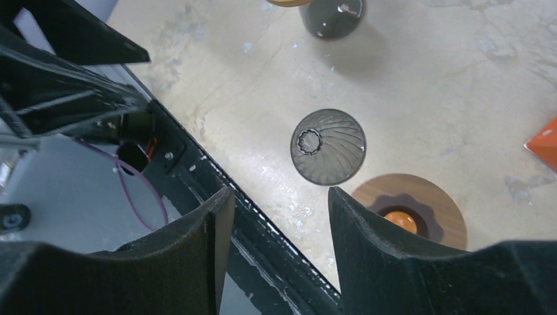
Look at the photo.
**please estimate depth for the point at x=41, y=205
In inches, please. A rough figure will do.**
26 in.

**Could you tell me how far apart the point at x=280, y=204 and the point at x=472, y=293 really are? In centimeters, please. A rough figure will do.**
40 cm.

